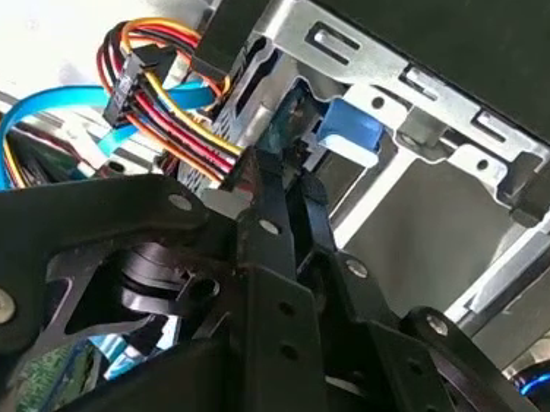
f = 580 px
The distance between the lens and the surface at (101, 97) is 18.4 cm.
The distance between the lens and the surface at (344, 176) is 16.7 cm.
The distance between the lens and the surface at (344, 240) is 17.5 cm.
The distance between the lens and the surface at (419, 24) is 12.4 cm.
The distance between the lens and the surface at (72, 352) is 37.1 cm.
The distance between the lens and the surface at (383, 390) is 8.8 cm.
